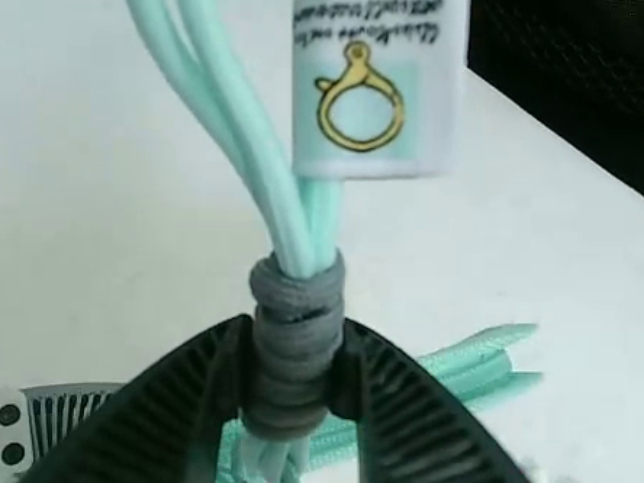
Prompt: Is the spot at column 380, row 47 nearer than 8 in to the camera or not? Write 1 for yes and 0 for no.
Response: 1

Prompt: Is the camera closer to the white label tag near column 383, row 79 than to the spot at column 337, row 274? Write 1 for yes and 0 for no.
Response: 1

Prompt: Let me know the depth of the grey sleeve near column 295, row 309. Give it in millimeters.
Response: 122

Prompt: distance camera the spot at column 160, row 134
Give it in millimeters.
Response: 412

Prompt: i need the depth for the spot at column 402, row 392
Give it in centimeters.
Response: 11.2

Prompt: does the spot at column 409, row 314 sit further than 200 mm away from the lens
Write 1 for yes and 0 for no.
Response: 1

